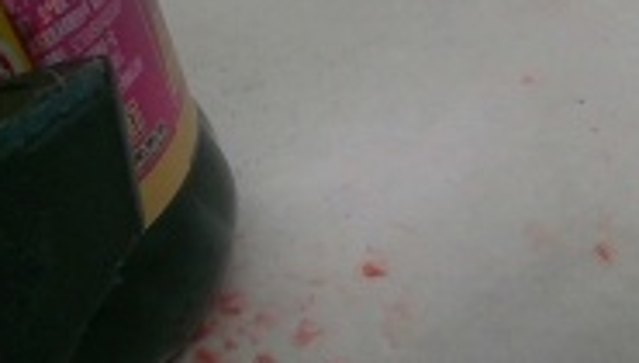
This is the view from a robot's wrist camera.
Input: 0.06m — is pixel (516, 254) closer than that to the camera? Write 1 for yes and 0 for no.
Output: 0
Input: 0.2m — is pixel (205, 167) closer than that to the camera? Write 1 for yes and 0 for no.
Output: 1
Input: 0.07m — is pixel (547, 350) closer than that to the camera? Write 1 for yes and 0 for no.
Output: 0
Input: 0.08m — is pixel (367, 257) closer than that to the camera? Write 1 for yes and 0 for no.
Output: 0
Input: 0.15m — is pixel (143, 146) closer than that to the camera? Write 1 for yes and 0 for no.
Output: 1
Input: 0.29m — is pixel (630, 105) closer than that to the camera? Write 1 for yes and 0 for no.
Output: 1
